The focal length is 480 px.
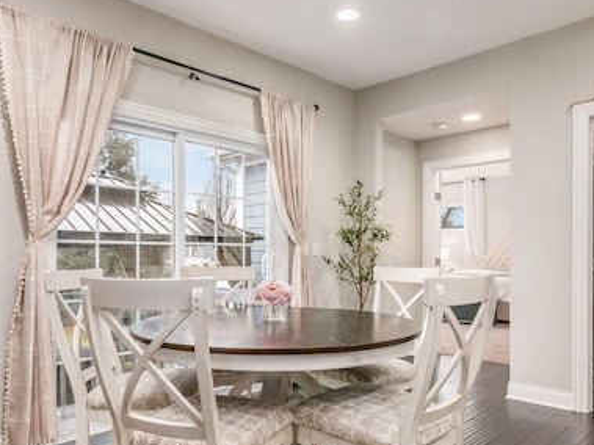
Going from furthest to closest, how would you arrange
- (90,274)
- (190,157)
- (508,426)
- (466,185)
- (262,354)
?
(466,185), (190,157), (508,426), (90,274), (262,354)

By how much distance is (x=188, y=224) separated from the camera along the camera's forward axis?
3.63 metres

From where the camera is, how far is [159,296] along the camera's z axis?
4.74ft

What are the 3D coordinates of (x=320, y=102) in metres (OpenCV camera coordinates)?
(0.23, -1.13, 4.68)

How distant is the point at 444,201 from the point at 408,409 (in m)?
7.95

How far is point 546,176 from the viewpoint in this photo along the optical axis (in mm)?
3609

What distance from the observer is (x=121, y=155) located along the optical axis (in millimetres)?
3278

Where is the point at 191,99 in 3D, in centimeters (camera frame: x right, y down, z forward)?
(-77, -89, 362)

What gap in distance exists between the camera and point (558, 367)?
3.45 metres

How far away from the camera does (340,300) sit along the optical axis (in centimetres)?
480

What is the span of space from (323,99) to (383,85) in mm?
623

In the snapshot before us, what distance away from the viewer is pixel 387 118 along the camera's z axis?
483 cm

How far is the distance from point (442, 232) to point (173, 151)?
6584mm

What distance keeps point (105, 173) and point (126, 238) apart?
1.47 feet

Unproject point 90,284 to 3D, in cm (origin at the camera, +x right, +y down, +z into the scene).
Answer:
(-67, 20, 155)

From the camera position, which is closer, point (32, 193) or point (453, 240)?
point (32, 193)

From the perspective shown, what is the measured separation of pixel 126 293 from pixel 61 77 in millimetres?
1894

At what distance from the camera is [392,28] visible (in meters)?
3.65

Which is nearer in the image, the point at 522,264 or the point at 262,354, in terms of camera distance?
the point at 262,354

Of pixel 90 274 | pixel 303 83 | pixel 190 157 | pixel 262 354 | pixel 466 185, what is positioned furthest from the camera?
pixel 466 185

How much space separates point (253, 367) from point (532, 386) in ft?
9.21

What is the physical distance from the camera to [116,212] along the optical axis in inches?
127

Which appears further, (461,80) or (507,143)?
(507,143)
